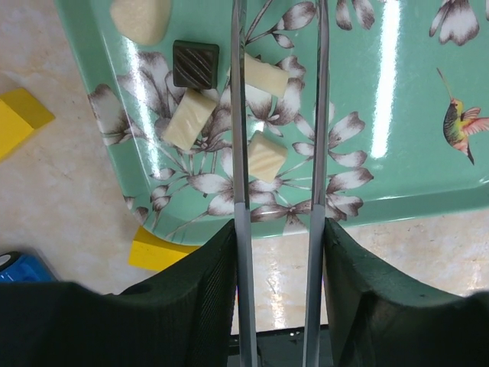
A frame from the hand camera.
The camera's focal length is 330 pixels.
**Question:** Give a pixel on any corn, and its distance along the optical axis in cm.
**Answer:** The camera can't see the corn from here.

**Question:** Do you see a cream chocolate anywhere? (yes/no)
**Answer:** yes

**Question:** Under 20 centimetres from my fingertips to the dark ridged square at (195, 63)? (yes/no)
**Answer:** yes

